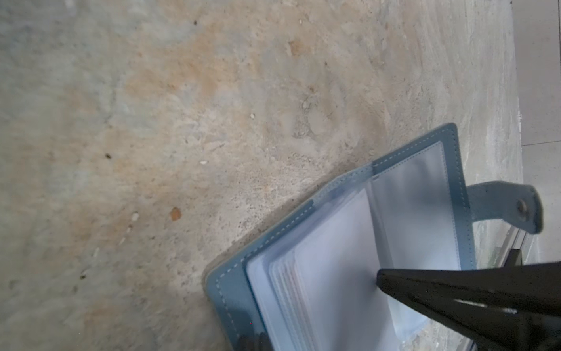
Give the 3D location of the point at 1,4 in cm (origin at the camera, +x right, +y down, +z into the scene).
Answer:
(-6.4, -3.7, 5.7)

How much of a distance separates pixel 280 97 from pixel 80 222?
0.09 m

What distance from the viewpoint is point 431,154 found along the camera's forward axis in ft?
0.54

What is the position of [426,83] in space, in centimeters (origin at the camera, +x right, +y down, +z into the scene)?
(11.4, -6.7, 23.1)

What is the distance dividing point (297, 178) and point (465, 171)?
252 millimetres

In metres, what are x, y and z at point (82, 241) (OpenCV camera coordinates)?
(-0.052, 0.016, 0.064)

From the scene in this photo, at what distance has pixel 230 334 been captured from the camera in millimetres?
89

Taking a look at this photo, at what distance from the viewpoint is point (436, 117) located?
0.795 feet

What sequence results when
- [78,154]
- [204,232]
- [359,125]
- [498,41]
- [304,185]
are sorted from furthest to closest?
[498,41] → [359,125] → [304,185] → [204,232] → [78,154]

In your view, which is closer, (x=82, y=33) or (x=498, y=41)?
(x=82, y=33)

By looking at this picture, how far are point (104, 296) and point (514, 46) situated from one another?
635 millimetres

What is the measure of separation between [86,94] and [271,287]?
8.2cm

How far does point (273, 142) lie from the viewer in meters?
0.11

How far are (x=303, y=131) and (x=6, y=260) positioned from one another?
109 mm

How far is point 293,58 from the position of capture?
124 millimetres

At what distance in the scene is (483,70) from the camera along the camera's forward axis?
1.155 ft

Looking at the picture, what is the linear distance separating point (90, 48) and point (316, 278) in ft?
0.35

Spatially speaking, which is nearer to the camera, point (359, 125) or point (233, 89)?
point (233, 89)

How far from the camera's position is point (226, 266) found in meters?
0.09

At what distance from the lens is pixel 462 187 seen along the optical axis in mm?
172

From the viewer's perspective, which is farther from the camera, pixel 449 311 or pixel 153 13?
pixel 449 311

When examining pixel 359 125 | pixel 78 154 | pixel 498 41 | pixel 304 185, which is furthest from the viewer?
pixel 498 41

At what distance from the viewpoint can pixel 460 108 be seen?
28.9 centimetres
